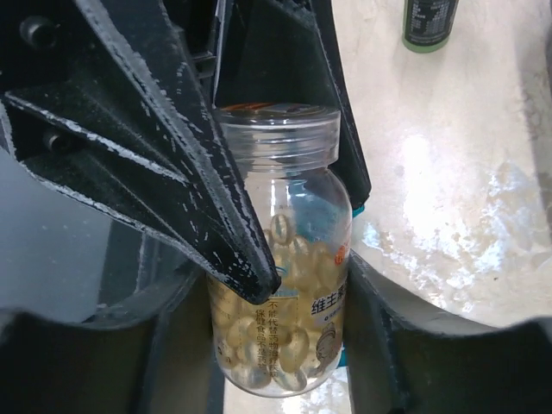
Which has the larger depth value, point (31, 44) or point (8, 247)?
point (8, 247)
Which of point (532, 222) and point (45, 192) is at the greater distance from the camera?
point (45, 192)
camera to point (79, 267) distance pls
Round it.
39 cm
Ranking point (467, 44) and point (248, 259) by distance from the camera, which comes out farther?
point (467, 44)
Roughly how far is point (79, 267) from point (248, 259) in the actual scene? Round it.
38 cm
